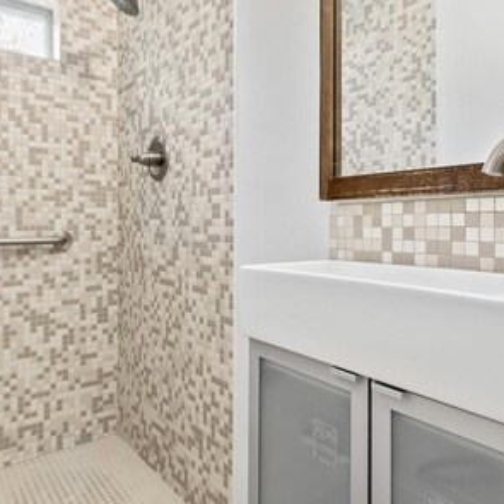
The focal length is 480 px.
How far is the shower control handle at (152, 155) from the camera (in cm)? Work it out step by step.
Opposite edges: (138, 154), (161, 180)
Actual span ~ 12.7 cm
Span in the image = sqrt((161 - 138)**2 + (180 - 154)**2) = 35 px
Depth = focal length * actual span / span in the image = 480 * 12.7 / 35 = 174.2 cm
